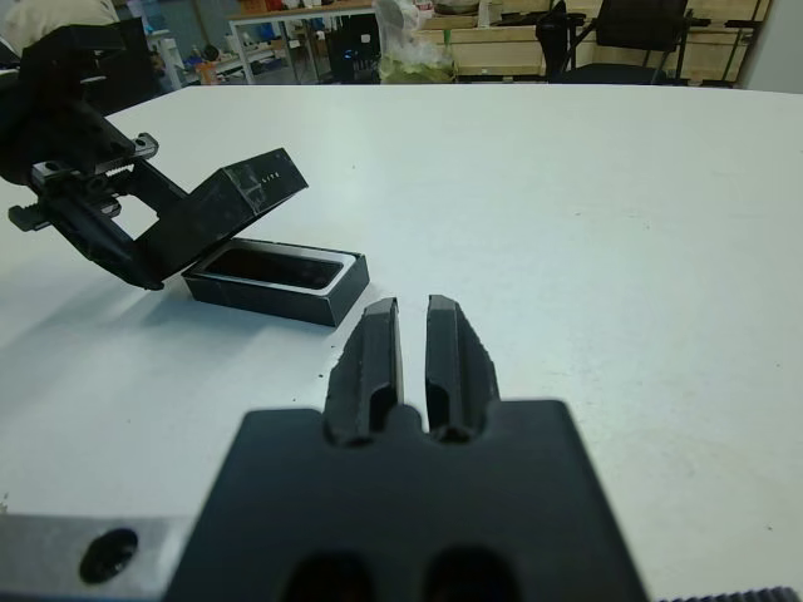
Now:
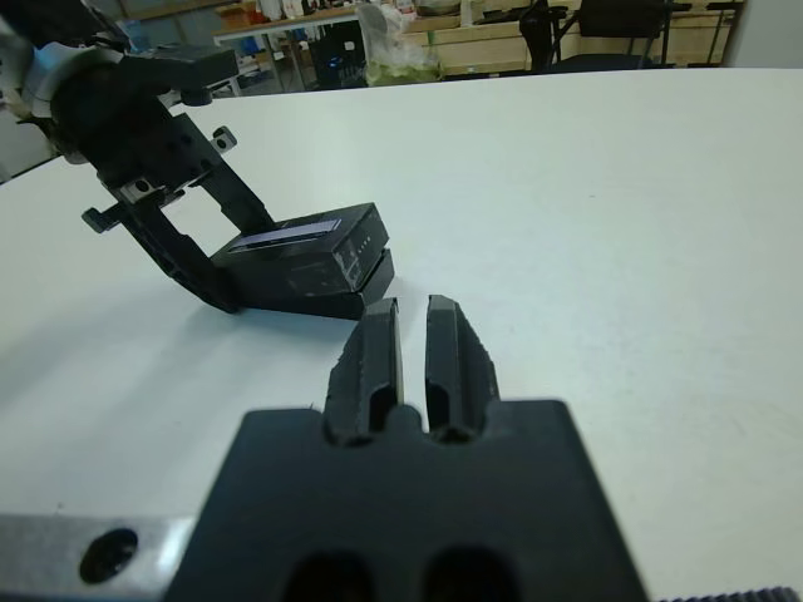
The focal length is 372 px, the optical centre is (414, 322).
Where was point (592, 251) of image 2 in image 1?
[575, 269]
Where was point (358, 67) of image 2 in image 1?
[372, 60]
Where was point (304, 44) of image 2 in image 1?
[321, 34]
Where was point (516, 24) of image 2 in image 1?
[532, 28]
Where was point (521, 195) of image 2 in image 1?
[511, 204]
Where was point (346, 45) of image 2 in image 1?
[363, 38]
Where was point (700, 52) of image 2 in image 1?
[716, 69]
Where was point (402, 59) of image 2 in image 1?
[416, 56]
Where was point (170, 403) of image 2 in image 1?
[120, 400]
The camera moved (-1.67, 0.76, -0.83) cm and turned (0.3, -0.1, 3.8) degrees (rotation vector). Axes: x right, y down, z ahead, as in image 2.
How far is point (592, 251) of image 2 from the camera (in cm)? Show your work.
In image 1: (575, 269)
Lens distortion: small
With the camera's turn undone = (575, 269) rotated by (-0.3, 0.1, -3.8) degrees = (572, 260)
Shift in x = 572 - 592 = -20 px
Pixels from centre = 572 - 414 = 158 px
Depth = (focal length * move right - pixels from centre * move ahead) / shift = (372 * (-1.67) - 158 * (-0.83)) / (-20) = (-621.24 - (-131.14)) / (-20) = -490.1 / (-20) = 24.5 cm
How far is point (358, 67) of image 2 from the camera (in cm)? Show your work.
In image 1: (372, 60)
Lens distortion: small
With the camera's turn undone = (372, 60) rotated by (-0.3, 0.1, -3.8) degrees = (356, 66)
Shift in x = 356 - 358 = -2 px, too small to triangulate
Depth by eye ~ 325.0 cm
